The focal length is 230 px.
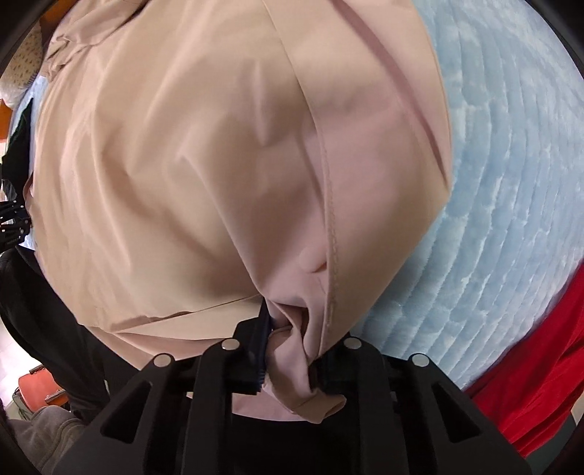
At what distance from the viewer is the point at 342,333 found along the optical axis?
8.6cm

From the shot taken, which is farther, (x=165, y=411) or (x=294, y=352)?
(x=294, y=352)

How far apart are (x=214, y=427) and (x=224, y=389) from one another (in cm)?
1.5

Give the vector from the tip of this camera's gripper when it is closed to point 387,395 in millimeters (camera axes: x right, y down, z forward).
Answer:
(28, 9, -78)

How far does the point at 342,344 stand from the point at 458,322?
99mm

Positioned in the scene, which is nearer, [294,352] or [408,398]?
[408,398]

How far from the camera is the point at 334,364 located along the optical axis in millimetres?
73

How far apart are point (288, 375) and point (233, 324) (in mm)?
70

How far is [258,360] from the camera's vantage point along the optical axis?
0.243 feet

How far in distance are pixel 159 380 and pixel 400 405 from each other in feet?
0.277

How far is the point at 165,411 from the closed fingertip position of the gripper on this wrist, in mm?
94

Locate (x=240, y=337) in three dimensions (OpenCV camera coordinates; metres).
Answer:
(-0.021, 0.038, 0.085)

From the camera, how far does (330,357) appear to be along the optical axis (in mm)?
77

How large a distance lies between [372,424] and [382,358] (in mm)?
29

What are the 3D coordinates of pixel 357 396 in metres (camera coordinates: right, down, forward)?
(0.020, 0.046, 0.054)

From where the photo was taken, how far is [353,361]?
7.1 cm

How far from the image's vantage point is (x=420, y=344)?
129mm

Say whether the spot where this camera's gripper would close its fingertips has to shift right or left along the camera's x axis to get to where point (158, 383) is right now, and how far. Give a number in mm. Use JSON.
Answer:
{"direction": "left", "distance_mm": 45}

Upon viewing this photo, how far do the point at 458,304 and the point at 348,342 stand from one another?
0.090 m

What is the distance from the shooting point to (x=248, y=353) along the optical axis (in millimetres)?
77

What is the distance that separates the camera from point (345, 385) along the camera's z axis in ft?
0.216

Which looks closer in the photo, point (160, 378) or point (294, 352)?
point (160, 378)

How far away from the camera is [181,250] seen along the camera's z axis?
5.01 inches

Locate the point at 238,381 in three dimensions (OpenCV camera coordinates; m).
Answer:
(-0.018, 0.047, 0.065)
